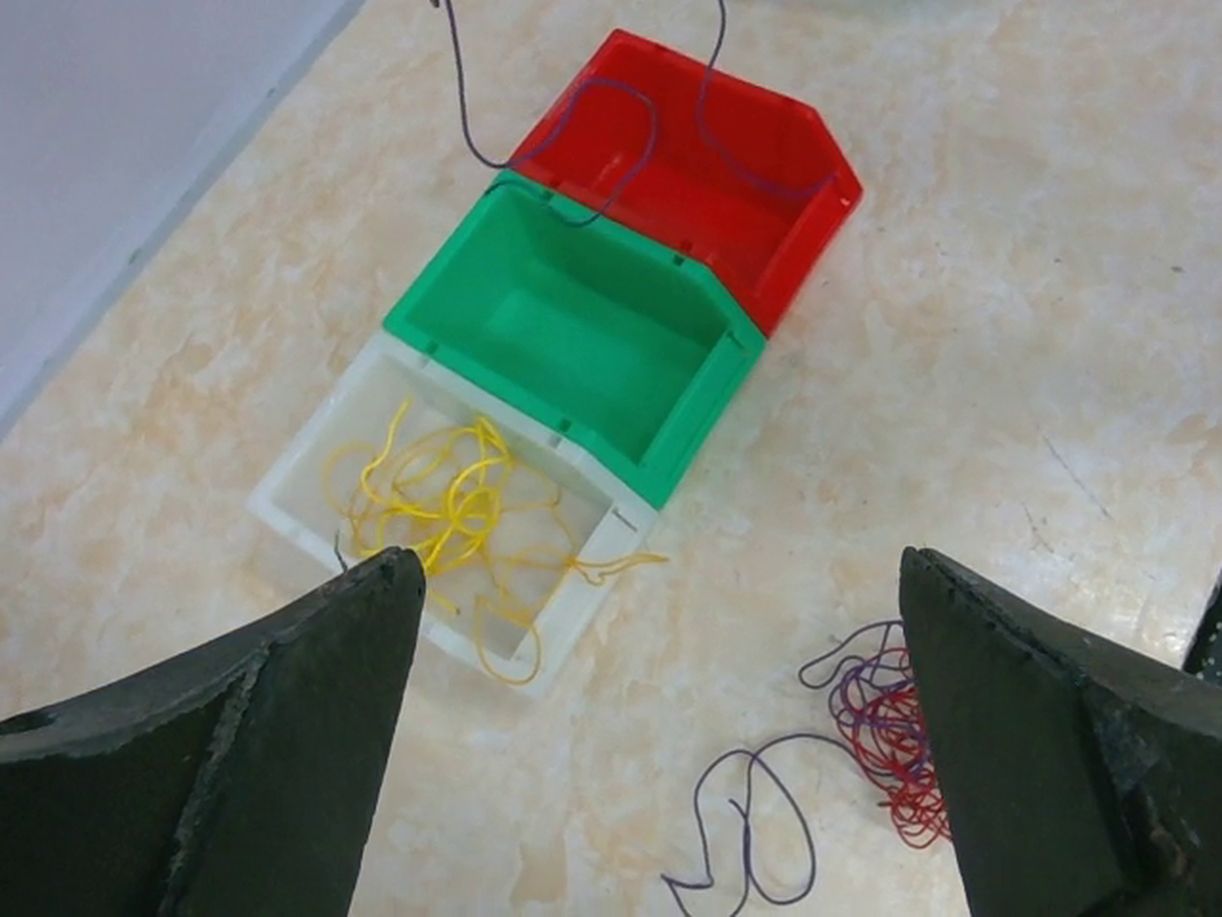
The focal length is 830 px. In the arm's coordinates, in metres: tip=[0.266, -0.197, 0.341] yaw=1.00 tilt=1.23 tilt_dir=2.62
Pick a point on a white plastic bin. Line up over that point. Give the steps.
White plastic bin: at (392, 377)
Where the gripper would land: (741, 698)
Offset right in the picture: about -0.186 m
Offset up in the picture: about 0.172 m
Picture right, in the arm's axes = (cos(yaw), sin(yaw)) = (cos(1.00), sin(1.00)) = (0.540, 0.841)
Picture up, in the arm's axes = (-sin(yaw), cos(yaw)) = (-0.841, 0.540)
Move = offset right * picture right + offset up * picture up = -0.186 * (0.540, 0.841) + 0.172 * (-0.841, 0.540) = (-0.245, -0.064) m
New position = tip + move = (0.266, -0.197) + (-0.245, -0.064) = (0.021, -0.261) m
Length of the move = sqrt((-0.245)^2 + (-0.064)^2) = 0.253 m
Lined up already (within 0.02 m)? 0.253 >= 0.02, so no
